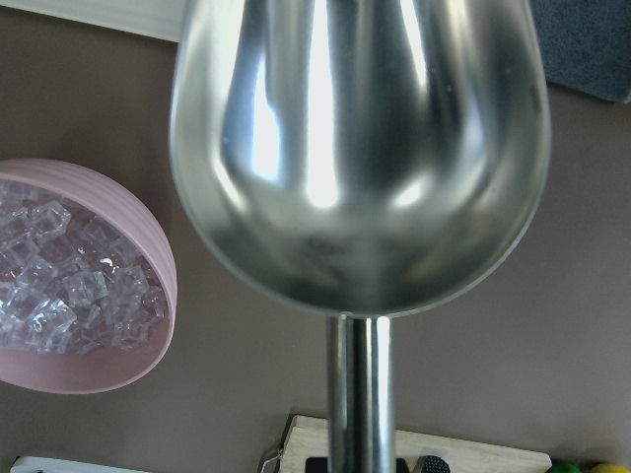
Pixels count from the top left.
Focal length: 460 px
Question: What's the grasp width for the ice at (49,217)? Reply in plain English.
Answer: Around 1.2 inches across.

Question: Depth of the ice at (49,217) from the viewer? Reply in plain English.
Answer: Roughly 13.7 inches.

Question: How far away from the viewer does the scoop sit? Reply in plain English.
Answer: The scoop sits about 5.2 inches away.

